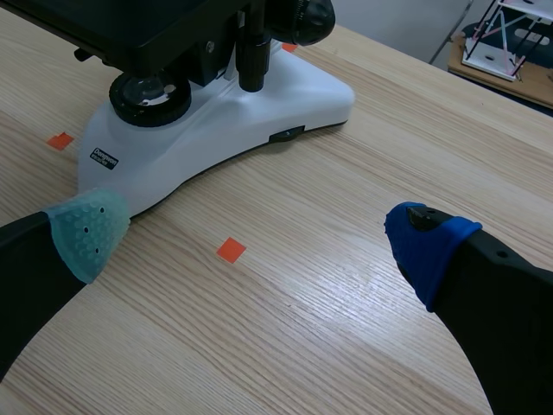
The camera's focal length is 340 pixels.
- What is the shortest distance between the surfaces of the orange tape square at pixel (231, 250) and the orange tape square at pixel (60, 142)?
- 196 millimeters
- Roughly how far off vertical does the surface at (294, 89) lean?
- 76°
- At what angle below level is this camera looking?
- 59°
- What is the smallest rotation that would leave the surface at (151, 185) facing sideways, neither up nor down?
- 8°
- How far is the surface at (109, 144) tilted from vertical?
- 67°
